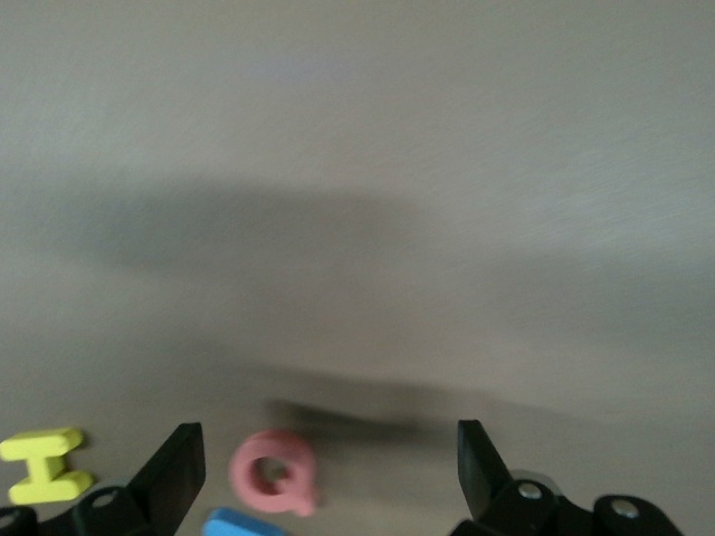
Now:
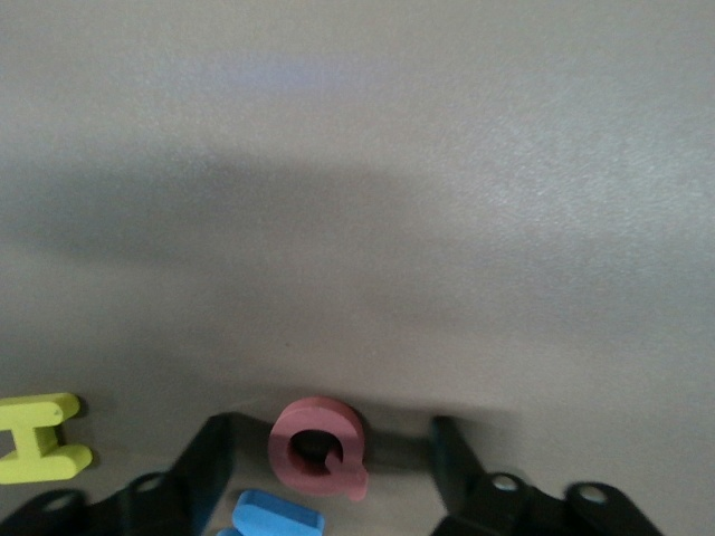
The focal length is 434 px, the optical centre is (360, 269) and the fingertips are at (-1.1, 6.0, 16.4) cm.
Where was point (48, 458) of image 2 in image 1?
[55, 482]
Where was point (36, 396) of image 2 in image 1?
[47, 431]
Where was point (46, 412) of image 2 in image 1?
[54, 444]
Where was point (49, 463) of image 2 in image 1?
[56, 487]
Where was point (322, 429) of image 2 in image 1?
[277, 457]
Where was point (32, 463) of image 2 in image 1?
[42, 487]
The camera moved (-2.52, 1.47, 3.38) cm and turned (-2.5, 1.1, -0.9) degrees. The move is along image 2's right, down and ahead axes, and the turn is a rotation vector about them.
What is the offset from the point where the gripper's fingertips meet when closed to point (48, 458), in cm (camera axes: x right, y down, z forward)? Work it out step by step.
Match in image 1: (55, 482)
Lens distortion: small
Without the rotation = (55, 482) rotated by (2.5, -1.1, 0.9) degrees = (46, 457)
Parallax in x = 46 − 48 = -2 px, too small to triangulate
Estimated depth ≈ 14.9 cm
Right of the camera = (x − centre x) × depth ÷ focal length = (48 − 360) × 14.9 ÷ 434 = -10.7 cm
Down from the camera = (y − centre y) × depth ÷ focal length = (458 − 269) × 14.9 ÷ 434 = 6.5 cm
Offset = (right, down, depth) − fingertips = (-10.7, 6.5, 14.9) − (-1.1, 6.0, 16.4) = (-9.6, 0.5, -1.5) cm
Would the fingertips close on that exact spot? no
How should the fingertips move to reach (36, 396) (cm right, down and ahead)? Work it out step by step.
Match in image 1: (47, 431)
Lens distortion: small
Without the rotation = (47, 431) rotated by (2.5, -1.1, 0.9) degrees = (37, 407)
Parallax in y = 407 − 396 = 11 px
Pixels from centre = 407 − 269 = 138 px
Depth = (focal length × move down − pixels from centre × move ahead) ÷ parallax = (434 × 1.47 − 138 × 3.38) ÷ 11 = (637.98 − 466.44) ÷ 11 = 171.54 ÷ 11 = 15.6 cm
Right of the camera ≈ -11.8 cm
Down from the camera ≈ 4.6 cm
Offset = (right, down, depth) − fingertips = (-11.8, 4.6, 15.6) − (-1.1, 6.0, 16.4) = (-10.7, -1.4, -0.8) cm
Would the fingertips close on that exact spot? no
